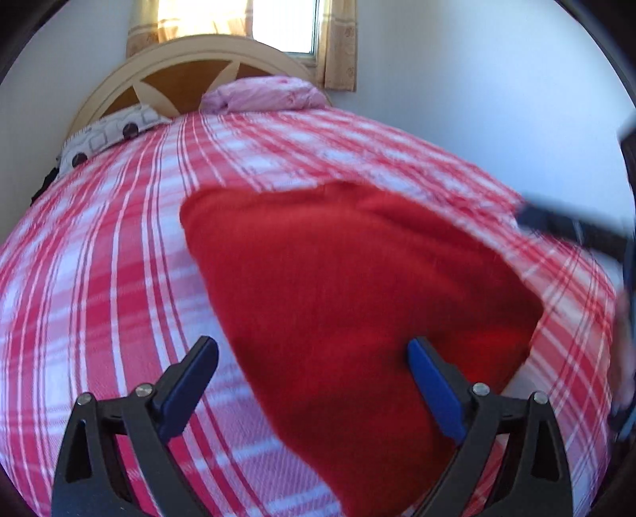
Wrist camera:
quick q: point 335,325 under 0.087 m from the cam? No.
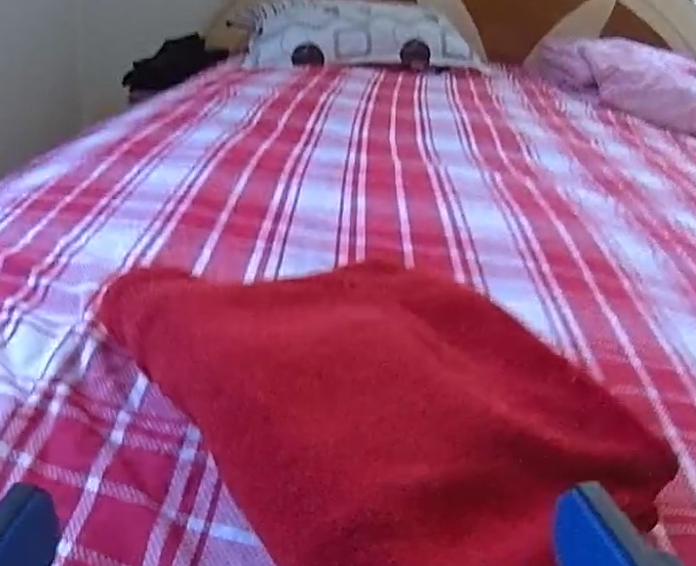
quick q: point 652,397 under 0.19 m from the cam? No.
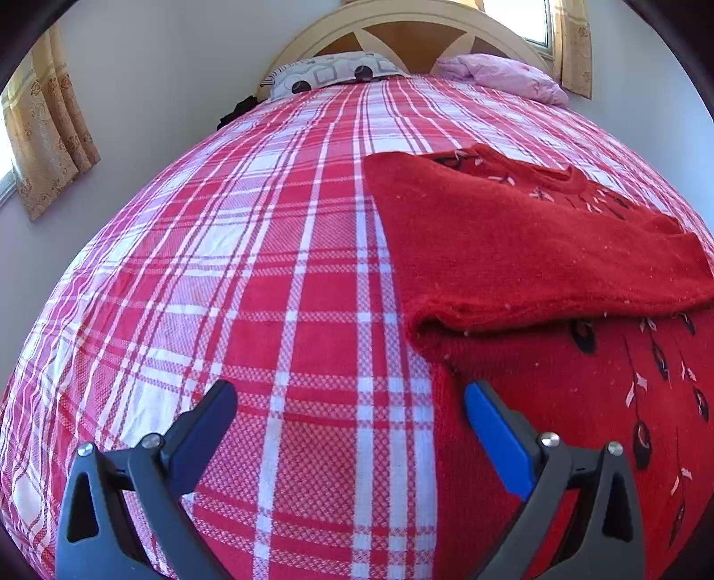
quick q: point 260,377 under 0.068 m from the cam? No.
